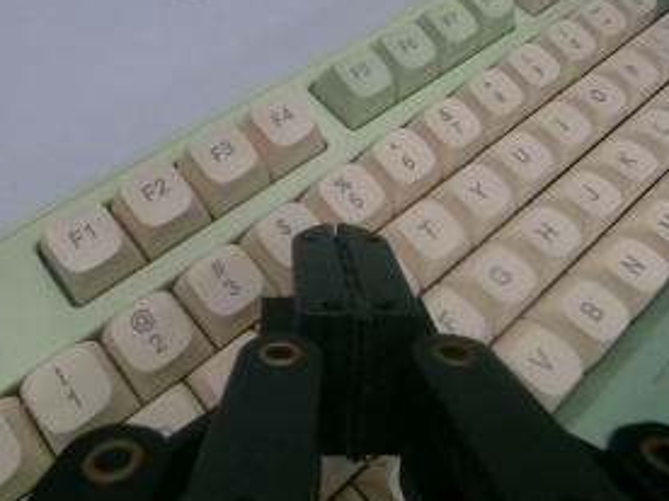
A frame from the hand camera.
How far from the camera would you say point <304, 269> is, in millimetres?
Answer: 85 millimetres
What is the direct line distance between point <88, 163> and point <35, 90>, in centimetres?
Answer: 4.2 centimetres
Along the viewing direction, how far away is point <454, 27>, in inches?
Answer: 6.4 inches
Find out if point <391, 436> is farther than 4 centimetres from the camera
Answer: yes
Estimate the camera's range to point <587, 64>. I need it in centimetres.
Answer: 17.1 centimetres
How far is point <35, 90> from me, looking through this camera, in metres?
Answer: 0.178 metres
